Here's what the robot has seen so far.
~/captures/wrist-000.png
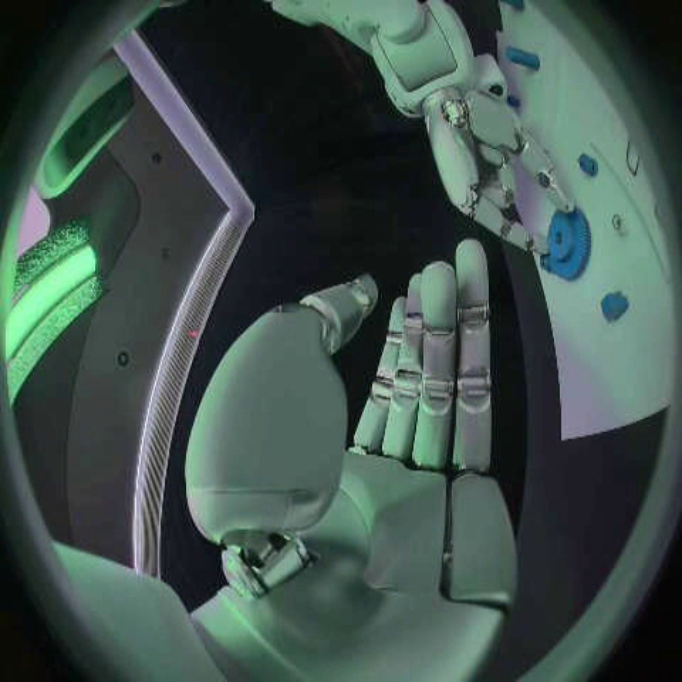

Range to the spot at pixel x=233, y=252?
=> Close to 117.9 cm.
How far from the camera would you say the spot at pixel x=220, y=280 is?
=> Close to 109.1 cm.
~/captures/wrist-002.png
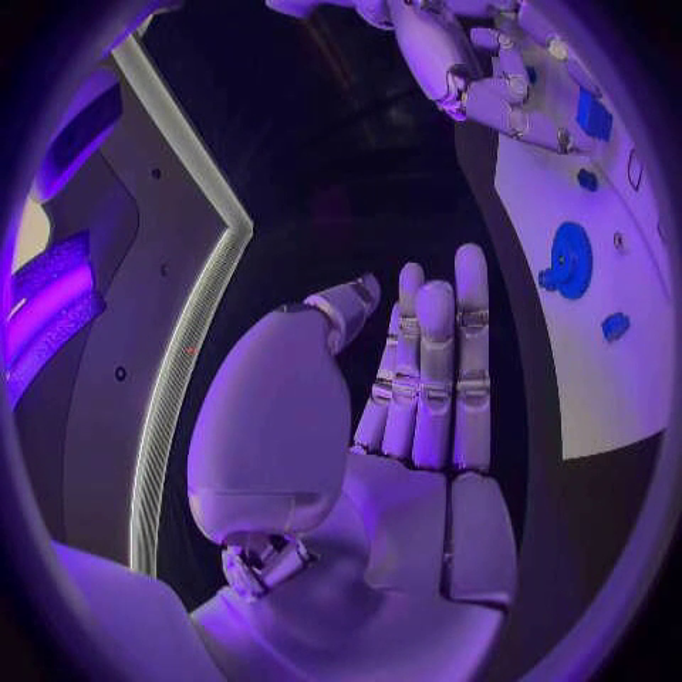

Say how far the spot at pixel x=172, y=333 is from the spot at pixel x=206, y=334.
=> About 22.0 cm apart.
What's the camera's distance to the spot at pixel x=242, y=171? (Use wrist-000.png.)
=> The depth is 113.0 cm.
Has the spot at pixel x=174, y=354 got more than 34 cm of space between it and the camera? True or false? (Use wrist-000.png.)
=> true
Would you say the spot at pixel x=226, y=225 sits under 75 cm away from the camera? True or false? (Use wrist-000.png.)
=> false
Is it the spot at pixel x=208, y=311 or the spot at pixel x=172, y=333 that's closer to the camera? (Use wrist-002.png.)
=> It's the spot at pixel x=172, y=333.
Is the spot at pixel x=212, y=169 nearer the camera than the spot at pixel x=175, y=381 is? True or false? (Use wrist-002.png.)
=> false
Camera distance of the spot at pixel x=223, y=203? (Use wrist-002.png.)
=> About 117.5 cm.
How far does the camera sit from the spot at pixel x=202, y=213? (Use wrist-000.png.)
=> Close to 100.6 cm.
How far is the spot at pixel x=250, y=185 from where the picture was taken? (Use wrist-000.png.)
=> It's about 121.0 cm away.
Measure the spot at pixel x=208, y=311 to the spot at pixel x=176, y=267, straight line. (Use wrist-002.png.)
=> roughly 31.4 cm
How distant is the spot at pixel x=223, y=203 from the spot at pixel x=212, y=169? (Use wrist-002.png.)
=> approx 25.4 cm
